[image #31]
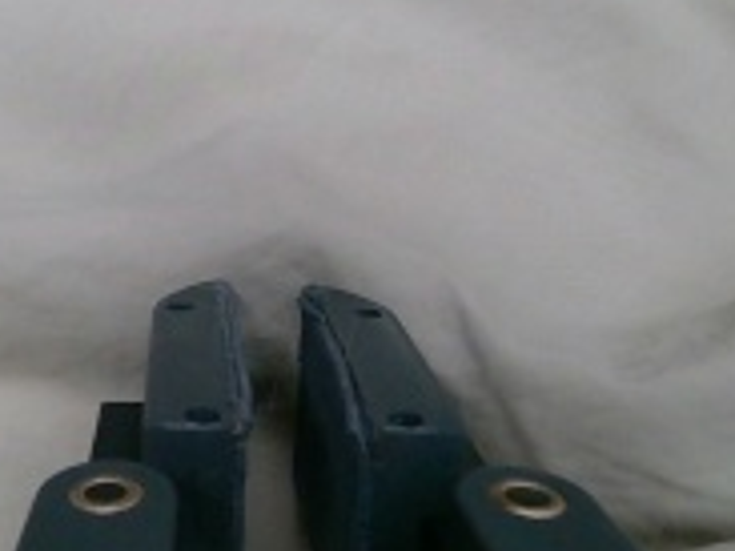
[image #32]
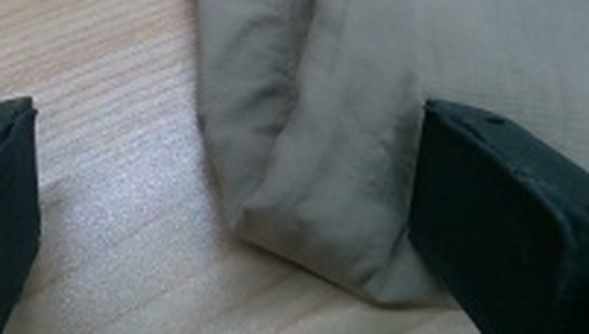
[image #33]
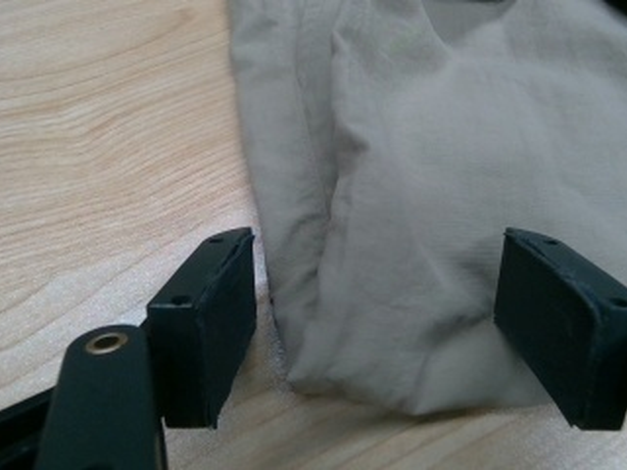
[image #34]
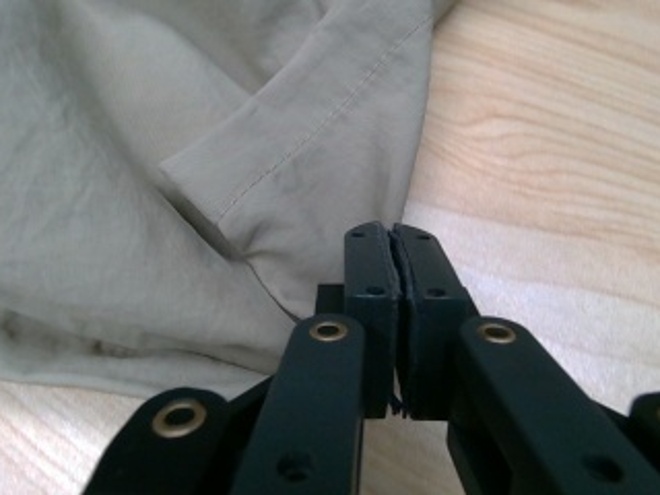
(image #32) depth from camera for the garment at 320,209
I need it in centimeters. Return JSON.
{"result_cm": 9.5}
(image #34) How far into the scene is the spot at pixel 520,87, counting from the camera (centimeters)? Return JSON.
{"result_cm": 15.0}
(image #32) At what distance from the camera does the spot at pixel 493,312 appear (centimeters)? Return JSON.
{"result_cm": 8.5}
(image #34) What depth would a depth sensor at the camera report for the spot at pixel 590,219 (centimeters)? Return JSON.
{"result_cm": 13.1}
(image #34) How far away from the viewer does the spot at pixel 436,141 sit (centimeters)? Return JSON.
{"result_cm": 14.0}
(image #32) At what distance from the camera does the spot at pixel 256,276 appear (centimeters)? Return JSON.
{"result_cm": 10.5}
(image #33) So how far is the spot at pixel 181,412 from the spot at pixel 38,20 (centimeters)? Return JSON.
{"result_cm": 17.5}
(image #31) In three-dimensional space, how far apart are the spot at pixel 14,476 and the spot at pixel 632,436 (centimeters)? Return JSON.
{"result_cm": 8.7}
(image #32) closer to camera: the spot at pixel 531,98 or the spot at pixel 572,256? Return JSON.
{"result": "spot at pixel 572,256"}
